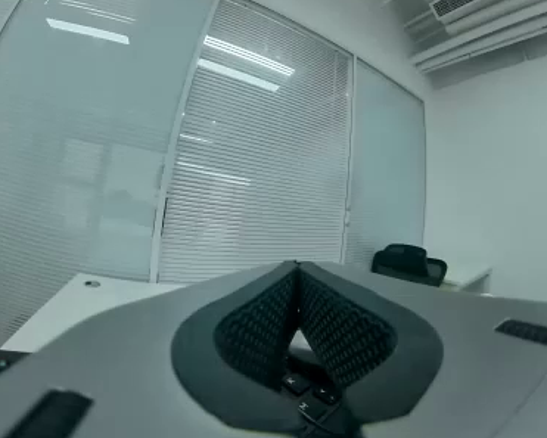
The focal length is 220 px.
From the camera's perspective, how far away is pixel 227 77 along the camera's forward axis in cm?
96.4

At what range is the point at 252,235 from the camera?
45.07 inches

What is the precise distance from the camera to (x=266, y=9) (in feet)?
3.120

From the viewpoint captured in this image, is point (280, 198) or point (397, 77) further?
point (397, 77)

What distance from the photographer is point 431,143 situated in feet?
5.771

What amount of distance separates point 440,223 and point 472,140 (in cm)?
82.2

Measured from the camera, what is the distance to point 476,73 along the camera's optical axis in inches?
53.41

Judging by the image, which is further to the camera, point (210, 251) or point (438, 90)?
point (438, 90)

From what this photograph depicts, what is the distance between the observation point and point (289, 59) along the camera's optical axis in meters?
1.086

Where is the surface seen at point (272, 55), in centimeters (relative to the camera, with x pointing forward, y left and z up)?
(103.7, 2.4, 92.0)

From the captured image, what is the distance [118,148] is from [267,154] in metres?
0.702

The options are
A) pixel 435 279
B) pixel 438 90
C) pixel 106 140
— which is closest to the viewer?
pixel 106 140

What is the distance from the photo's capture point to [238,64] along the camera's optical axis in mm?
971

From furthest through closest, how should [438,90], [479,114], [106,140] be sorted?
[438,90] > [479,114] > [106,140]

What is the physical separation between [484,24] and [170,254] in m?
2.759

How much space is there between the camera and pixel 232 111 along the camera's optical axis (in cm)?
100.5

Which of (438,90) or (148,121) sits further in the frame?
(438,90)

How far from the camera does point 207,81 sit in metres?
0.927

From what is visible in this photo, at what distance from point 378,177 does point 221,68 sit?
4.115 ft

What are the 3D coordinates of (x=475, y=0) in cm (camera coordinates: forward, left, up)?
(73.5, -154.3, 152.3)

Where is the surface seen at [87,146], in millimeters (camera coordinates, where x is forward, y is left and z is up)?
(763, 788, 250)

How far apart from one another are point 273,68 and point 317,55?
0.378m

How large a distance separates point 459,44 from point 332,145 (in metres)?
1.641
